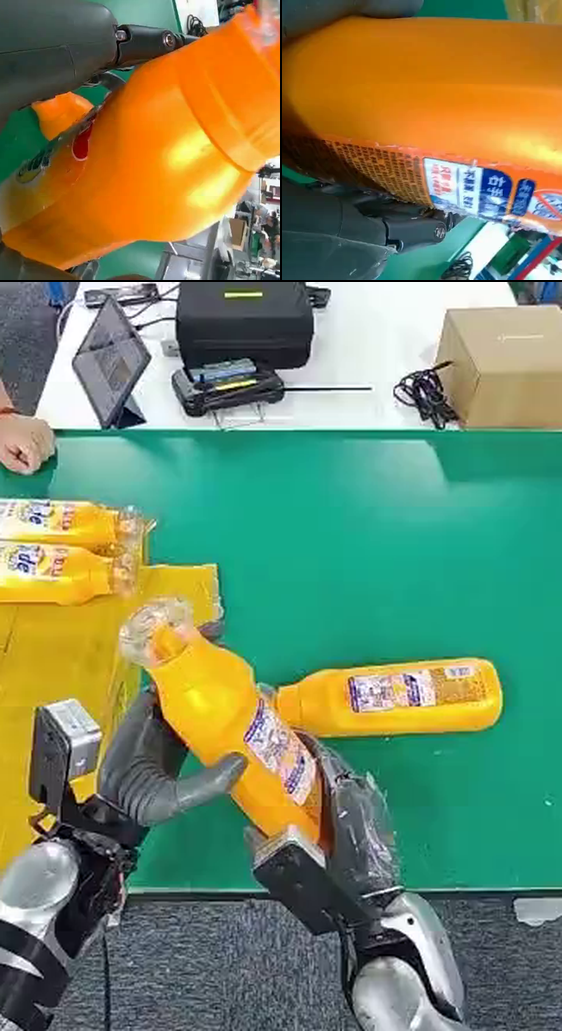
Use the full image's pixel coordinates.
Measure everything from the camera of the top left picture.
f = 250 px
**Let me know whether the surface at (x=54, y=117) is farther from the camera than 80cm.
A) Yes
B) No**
B) No

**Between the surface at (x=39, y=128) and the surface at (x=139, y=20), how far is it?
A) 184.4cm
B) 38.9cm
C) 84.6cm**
B) 38.9cm

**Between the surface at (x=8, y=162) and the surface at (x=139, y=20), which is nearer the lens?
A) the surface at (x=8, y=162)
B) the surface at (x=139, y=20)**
A) the surface at (x=8, y=162)

